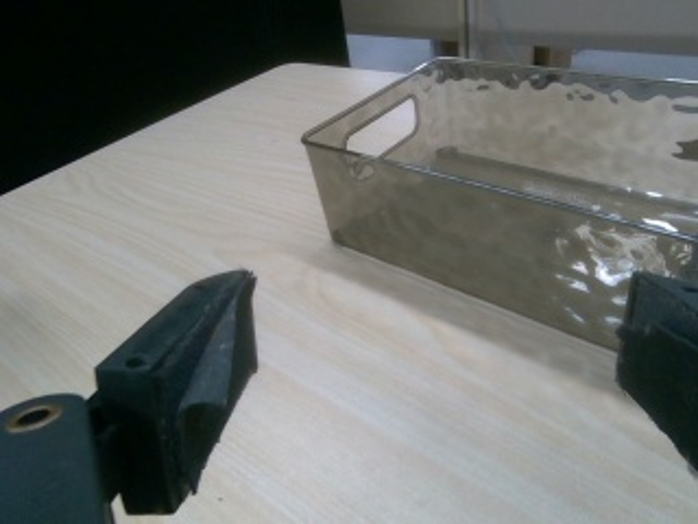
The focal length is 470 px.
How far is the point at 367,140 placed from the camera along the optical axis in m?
0.444

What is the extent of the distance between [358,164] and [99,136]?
877mm

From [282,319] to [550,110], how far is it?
23.5 centimetres

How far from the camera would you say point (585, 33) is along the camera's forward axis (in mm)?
1393

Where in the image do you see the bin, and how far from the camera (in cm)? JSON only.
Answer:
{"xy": [498, 206], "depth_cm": 21.0}

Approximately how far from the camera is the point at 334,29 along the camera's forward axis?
4.325 ft

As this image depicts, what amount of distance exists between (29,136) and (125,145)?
0.440m

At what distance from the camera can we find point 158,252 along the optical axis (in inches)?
14.35

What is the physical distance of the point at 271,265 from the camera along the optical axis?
1.067ft

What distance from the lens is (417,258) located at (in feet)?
0.903

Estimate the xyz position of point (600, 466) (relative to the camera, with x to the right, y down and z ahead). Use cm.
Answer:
(10.1, 8.2, 18.1)

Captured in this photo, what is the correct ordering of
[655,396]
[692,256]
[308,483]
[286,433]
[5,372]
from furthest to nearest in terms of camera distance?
[5,372] → [286,433] → [308,483] → [692,256] → [655,396]

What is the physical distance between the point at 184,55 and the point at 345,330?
3.360 feet

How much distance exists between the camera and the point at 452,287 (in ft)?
0.884

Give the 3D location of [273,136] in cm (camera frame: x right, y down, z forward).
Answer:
(-7.6, -12.8, 49.3)

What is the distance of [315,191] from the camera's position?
1.282ft

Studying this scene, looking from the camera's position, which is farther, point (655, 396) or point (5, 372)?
point (5, 372)

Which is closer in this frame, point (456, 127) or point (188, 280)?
point (188, 280)
